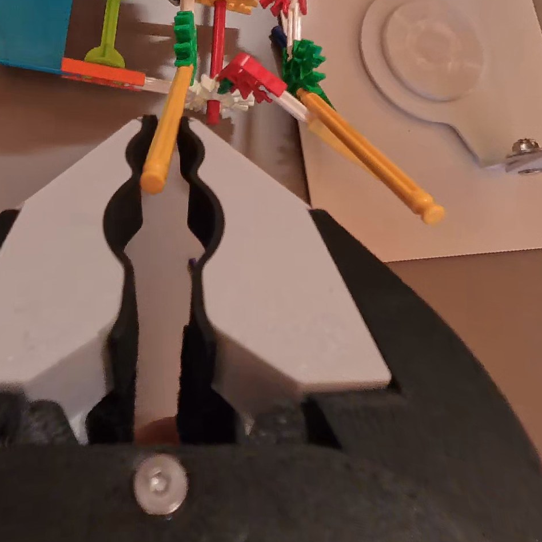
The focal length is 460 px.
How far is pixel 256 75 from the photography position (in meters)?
0.171

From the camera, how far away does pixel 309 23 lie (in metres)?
0.246

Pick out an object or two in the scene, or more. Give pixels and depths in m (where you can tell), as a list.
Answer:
- yellow rod [161,146]: 0.118 m
- blue panel [27,15]: 0.168 m
- white stand base plate [449,223]
- green connector [183,42]: 0.162 m

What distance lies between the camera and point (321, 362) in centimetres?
7.4

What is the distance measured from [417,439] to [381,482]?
1.1 cm

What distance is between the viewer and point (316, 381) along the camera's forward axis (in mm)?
72

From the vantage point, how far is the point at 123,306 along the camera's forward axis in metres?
0.074

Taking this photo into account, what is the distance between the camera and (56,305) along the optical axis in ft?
0.233

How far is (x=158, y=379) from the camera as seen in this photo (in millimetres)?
213

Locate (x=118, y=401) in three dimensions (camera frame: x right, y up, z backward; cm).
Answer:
(-6.7, -5.4, -20.3)

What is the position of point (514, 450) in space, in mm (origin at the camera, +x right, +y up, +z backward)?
(28, -20, -71)

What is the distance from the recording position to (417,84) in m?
0.258
